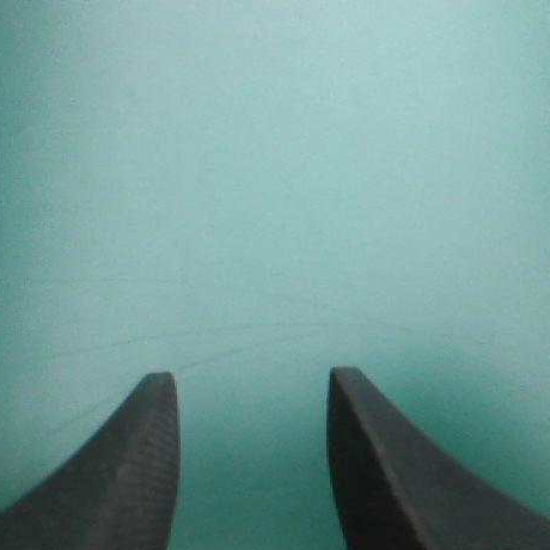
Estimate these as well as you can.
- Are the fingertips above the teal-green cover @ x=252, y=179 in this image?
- no
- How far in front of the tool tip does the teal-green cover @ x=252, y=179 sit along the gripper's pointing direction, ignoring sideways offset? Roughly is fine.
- about 20 cm
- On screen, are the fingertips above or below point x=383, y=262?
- below
